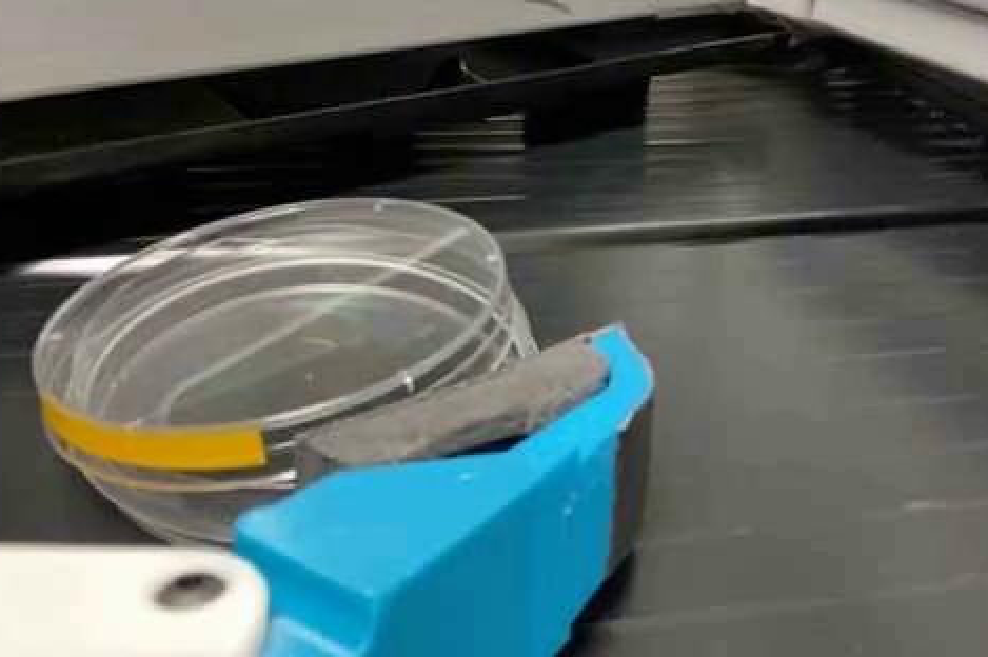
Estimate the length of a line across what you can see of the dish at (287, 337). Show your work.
Actual span ≈ 10.2 cm
Edges: (72, 465), (468, 219)
Apparent span = √((468 - 72)² + (465 - 219)²) = 466 px
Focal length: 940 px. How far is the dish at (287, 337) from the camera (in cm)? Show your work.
Depth = focal length × actual span / apparent span = 940 × 10.2 / 466 = 20.6 cm
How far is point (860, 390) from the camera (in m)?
0.216
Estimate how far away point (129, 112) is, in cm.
26.8
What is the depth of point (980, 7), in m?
0.301
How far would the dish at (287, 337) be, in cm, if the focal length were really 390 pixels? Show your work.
Depth = focal length × actual span / apparent span = 390 × 10.2 / 466 = 8.5 cm
